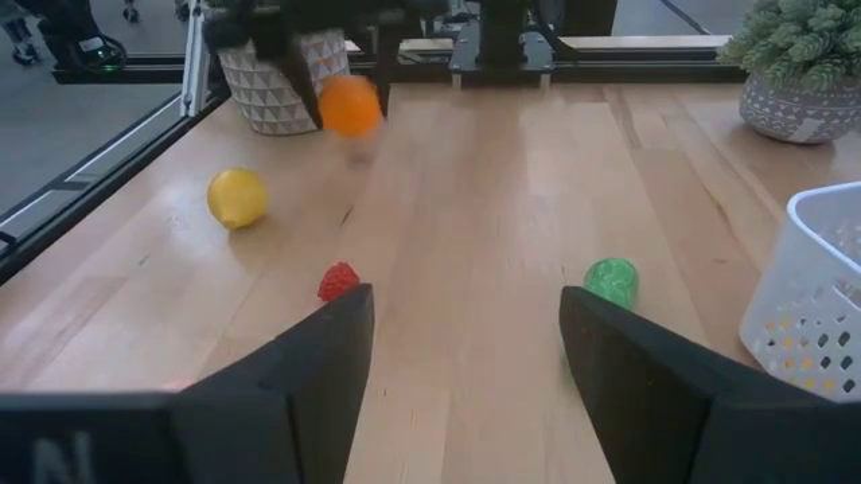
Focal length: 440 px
Would the cucumber have to move leftward in the image to sit directly above or below the red strawberry at [339, 277]?
yes
In a mirrored, selfie-style preview of this shot, which way from the red strawberry at [339, 277] is the cucumber: left or right?
left
To approach the patterned plant pot at [799, 116], should a gripper at the image's centre head left or right in the picture?
right
